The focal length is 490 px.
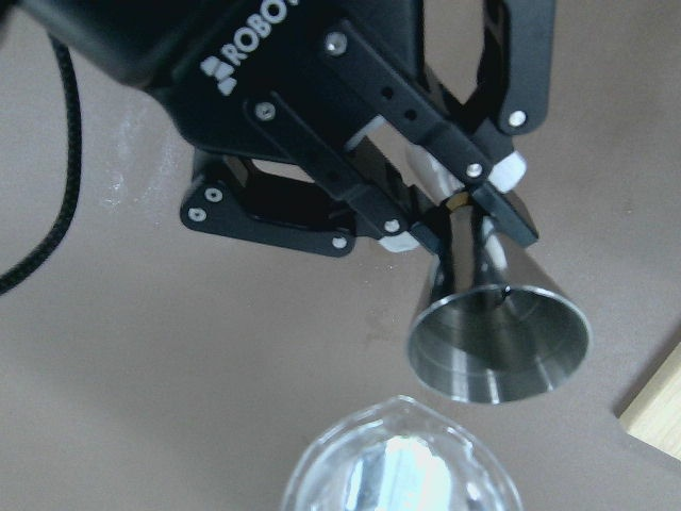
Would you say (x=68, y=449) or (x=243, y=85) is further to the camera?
(x=68, y=449)

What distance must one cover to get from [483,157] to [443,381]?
64 millimetres

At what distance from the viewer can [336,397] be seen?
413 millimetres

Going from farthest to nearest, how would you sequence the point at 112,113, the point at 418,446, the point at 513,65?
1. the point at 418,446
2. the point at 112,113
3. the point at 513,65

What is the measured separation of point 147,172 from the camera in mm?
388

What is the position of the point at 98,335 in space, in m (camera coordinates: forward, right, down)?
(0.438, -0.217, 0.073)

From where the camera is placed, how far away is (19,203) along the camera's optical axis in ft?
1.362

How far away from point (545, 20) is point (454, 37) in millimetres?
232

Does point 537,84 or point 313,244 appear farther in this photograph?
point 313,244

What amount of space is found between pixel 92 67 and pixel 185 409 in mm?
294

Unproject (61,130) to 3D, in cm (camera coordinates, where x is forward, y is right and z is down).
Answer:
(39.1, -22.3, -9.8)

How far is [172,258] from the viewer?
40.4 cm

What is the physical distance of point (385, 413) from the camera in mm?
409

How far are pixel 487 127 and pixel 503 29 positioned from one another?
0.027 m

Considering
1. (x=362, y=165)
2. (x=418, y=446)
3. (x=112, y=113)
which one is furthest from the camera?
(x=418, y=446)

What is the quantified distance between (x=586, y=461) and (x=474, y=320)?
1.055 ft

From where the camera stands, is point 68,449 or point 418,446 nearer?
point 418,446

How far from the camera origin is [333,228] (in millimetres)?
161

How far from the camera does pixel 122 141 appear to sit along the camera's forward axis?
38.4 cm

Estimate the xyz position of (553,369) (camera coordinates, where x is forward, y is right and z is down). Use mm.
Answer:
(130, 56, 31)

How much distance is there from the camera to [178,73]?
12.1 centimetres

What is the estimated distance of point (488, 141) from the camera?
0.139 metres

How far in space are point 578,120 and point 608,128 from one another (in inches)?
0.78
